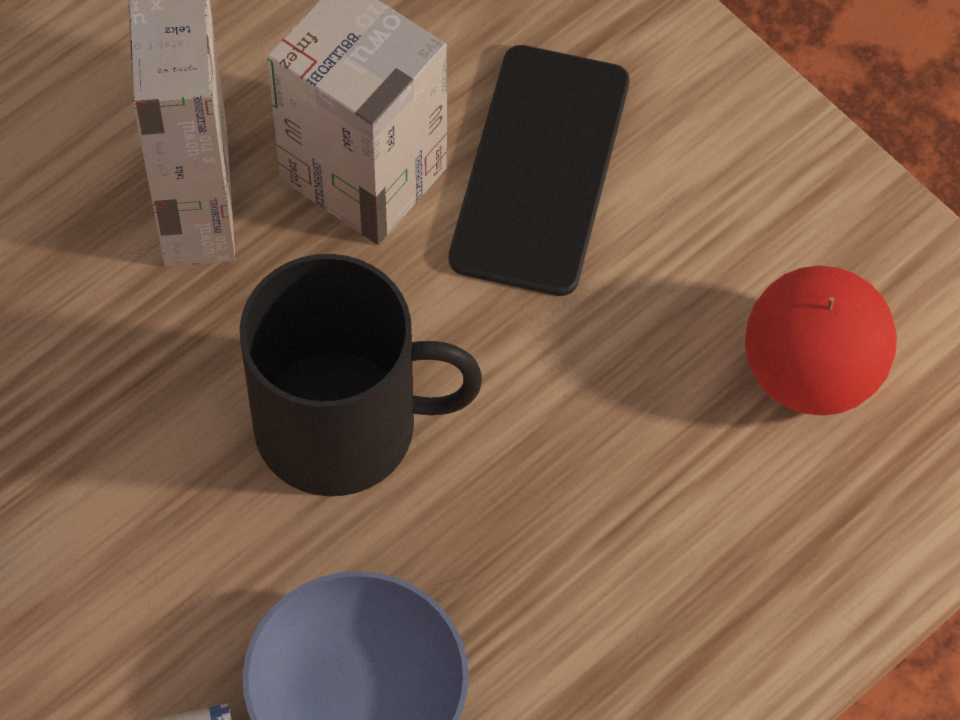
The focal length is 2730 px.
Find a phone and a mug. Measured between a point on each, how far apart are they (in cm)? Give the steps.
Phone: at (539, 170), depth ≈ 156.2 cm
Mug: at (333, 356), depth ≈ 151.1 cm
Gap across the image ≈ 15.7 cm
Depth gap = 156.2 - 151.1 = 5.1 cm
Distance = sqrt(gap across the image^2 + depth gap^2) = sqrt(15.7^2 + 5.1^2) = 16.5 cm
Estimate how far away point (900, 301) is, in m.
1.54
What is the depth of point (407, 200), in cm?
154.5
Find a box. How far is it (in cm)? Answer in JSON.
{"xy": [182, 128], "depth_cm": 141.0}
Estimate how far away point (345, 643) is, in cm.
143.6
